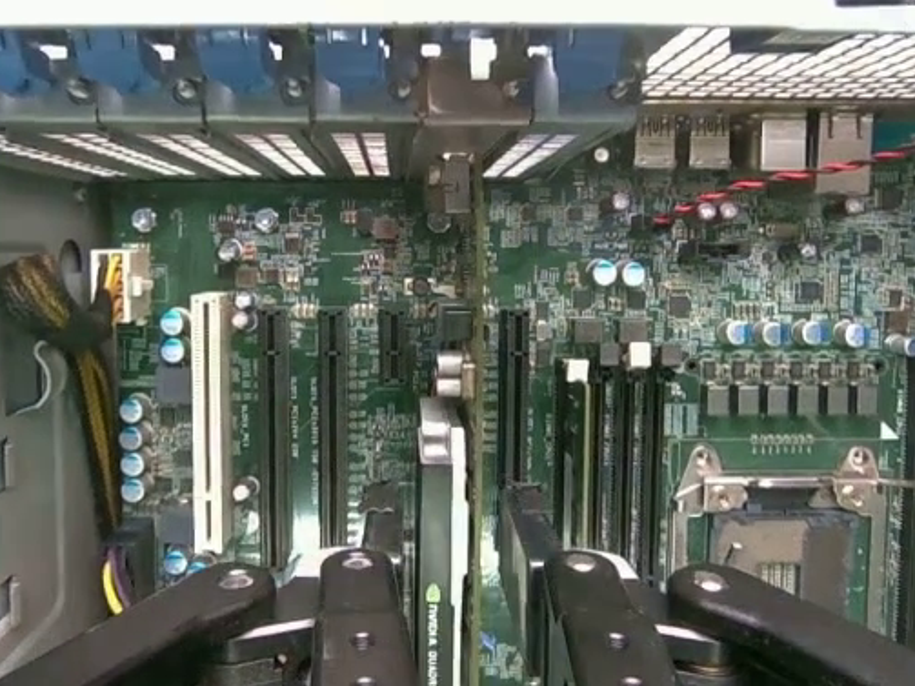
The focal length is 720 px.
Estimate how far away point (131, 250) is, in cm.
22.9
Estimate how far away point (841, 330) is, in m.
0.243
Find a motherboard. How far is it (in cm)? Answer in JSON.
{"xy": [690, 368], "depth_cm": 24.7}
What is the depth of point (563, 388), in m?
0.241
